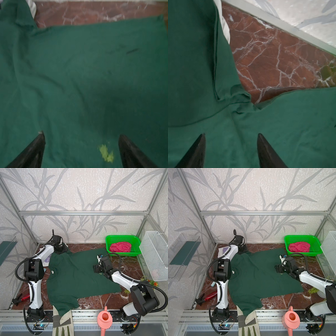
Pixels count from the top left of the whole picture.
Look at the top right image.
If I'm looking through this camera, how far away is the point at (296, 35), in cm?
~30.3 cm
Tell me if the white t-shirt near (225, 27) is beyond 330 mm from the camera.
No
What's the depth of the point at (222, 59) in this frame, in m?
~0.137 m
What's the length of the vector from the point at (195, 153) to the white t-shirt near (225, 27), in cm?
~16.2 cm
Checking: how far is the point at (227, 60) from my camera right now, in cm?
~14.3 cm
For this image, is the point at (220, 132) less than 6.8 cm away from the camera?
No
